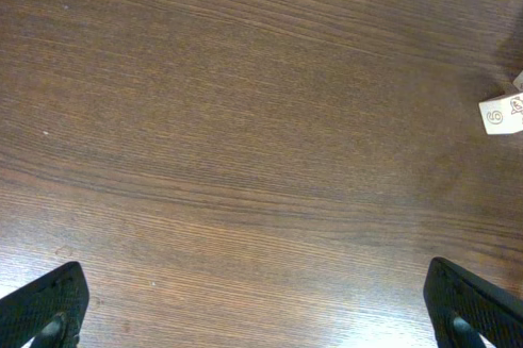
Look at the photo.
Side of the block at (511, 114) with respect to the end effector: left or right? right
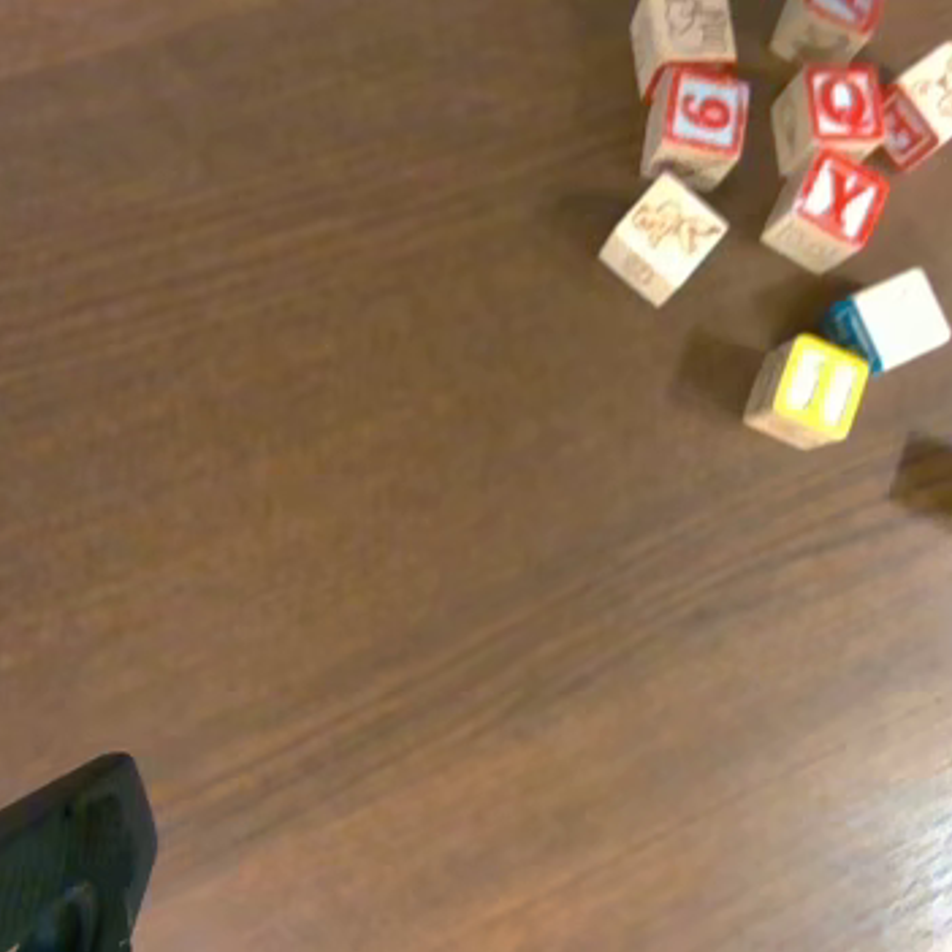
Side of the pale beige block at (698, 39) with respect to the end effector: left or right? right
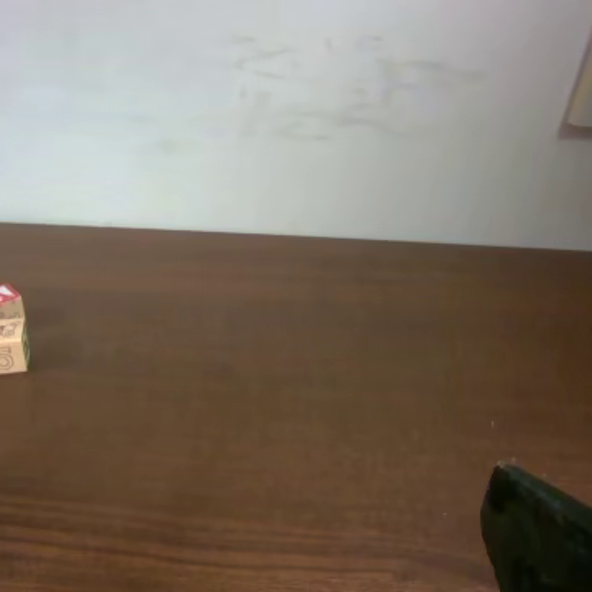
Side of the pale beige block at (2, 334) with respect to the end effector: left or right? left
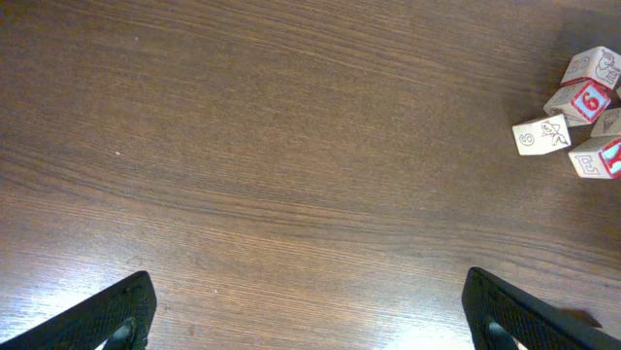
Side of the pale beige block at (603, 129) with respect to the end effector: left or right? right
